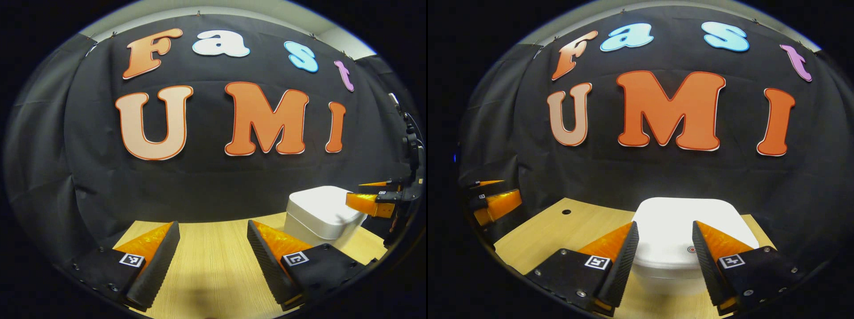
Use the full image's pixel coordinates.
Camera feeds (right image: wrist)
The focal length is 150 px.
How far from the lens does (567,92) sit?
50.8 centimetres

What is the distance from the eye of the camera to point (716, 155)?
424 mm

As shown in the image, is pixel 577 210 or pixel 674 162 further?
pixel 577 210

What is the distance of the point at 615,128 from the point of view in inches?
19.64

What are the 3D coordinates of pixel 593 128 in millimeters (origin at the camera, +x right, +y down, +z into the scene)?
(-189, -134, 527)

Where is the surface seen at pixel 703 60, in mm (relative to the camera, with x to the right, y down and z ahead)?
(192, -385, 332)

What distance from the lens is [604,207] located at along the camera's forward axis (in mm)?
662

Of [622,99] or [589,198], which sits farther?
[589,198]

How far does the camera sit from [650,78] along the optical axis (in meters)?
0.40

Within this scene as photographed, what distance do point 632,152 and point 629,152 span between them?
10 mm

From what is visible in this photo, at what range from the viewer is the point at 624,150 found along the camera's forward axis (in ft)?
1.70

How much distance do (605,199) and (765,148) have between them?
0.72 metres

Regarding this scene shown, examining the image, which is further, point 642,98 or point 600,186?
point 600,186

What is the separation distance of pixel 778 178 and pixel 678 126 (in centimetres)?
46.3

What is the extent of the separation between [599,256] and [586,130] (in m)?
0.54

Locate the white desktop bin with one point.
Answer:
[684, 221]

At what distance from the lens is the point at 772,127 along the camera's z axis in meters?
0.32

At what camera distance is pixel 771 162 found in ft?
1.17
